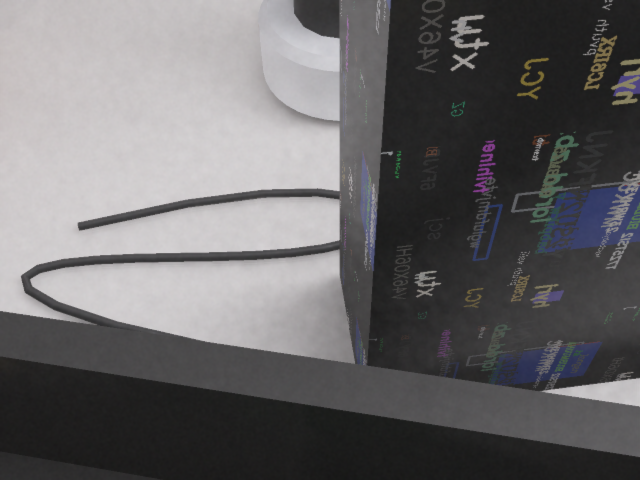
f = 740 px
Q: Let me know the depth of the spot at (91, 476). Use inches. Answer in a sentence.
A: It's 9.0 inches away.
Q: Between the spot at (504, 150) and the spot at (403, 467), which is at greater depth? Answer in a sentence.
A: That would be the spot at (403, 467).
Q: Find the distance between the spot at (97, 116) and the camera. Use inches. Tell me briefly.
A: Roughly 13.0 inches.
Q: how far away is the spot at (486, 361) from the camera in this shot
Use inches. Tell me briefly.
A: Around 8.8 inches.
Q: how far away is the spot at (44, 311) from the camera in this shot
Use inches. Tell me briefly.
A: Close to 10.6 inches.
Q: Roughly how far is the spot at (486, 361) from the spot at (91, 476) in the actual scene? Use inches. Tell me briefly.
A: Roughly 5.0 inches in a straight line.
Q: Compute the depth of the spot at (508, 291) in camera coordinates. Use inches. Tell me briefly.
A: 7.6 inches or so.
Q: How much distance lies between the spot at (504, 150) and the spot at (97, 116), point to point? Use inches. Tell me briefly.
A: Around 9.0 inches.
